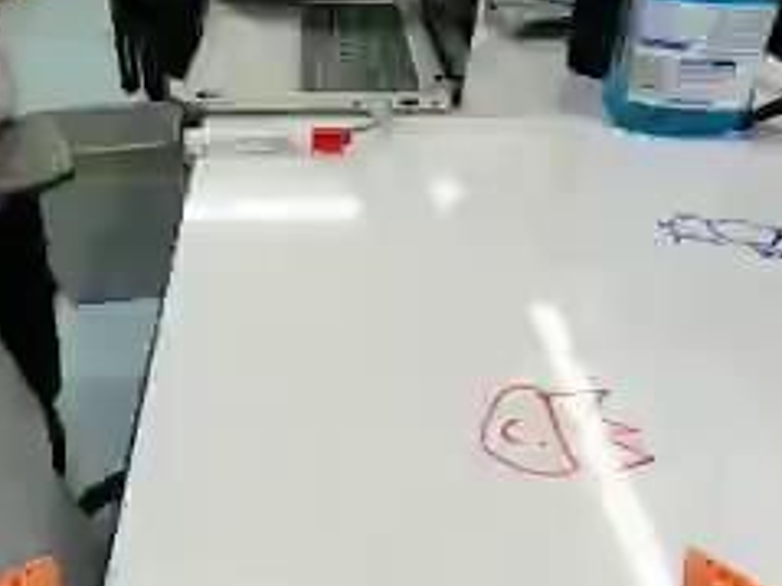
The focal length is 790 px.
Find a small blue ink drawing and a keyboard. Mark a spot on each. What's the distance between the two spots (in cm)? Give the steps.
Small blue ink drawing: at (773, 243), depth ≈ 48.0 cm
Keyboard: at (358, 50), depth ≈ 71.9 cm
Offset in the image plane ≈ 34.5 cm
Depth offset = 71.9 − 48.0 = 23.9 cm
Straight-line distance = √(offset in the image plane² + depth offset²) = √(34.5² + 23.9²) = 42.0 cm
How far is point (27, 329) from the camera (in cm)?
83.8
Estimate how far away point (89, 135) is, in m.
1.608
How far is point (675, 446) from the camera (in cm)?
33.5
